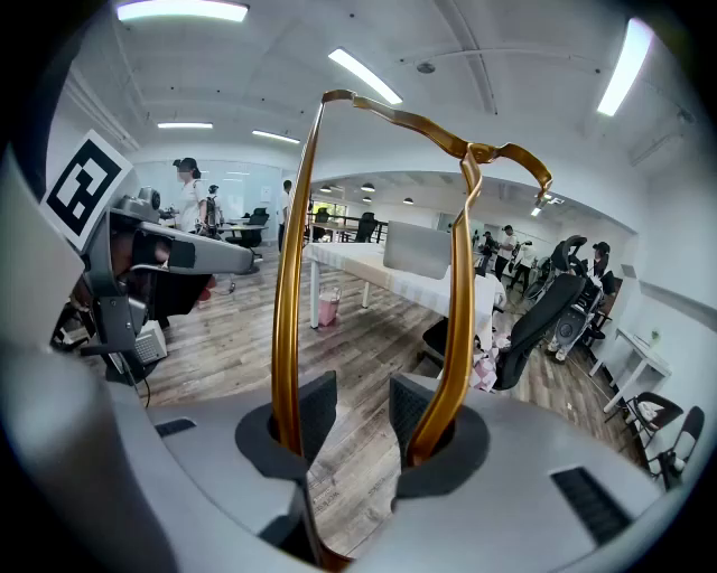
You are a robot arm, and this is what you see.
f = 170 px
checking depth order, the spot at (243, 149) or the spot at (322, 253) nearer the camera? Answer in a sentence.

Measured from the camera, the closer of the spot at (243, 149) and the spot at (322, 253) is the spot at (322, 253).

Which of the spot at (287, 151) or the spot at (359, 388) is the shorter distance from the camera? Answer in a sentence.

Depth-wise, of the spot at (287, 151) and the spot at (359, 388), the nearer is the spot at (359, 388).

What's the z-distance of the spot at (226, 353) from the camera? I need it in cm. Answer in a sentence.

The image puts the spot at (226, 353) at a depth of 116 centimetres.

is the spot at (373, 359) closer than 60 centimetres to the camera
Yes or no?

no

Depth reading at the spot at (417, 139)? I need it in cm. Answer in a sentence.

Judging by eye, the spot at (417, 139) is 295 centimetres from the camera.

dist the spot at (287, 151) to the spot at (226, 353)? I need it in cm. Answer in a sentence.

The spot at (287, 151) and the spot at (226, 353) are 641 centimetres apart.

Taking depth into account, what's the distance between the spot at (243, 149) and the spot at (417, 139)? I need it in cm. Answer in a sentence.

The segment joining the spot at (243, 149) and the spot at (417, 139) has a length of 506 centimetres.

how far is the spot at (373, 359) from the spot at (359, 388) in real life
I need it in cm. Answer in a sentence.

The spot at (359, 388) and the spot at (373, 359) are 33 centimetres apart.

